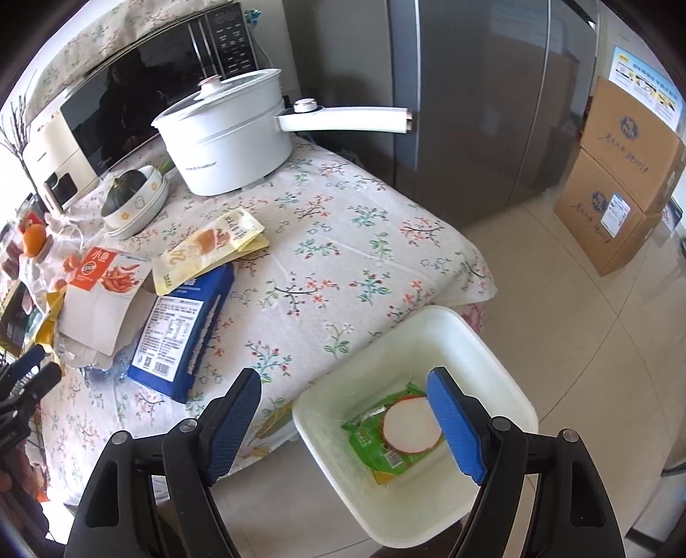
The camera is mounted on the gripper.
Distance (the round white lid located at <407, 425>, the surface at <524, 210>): 80.8 centimetres
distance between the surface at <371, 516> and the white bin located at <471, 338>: 22.7 centimetres
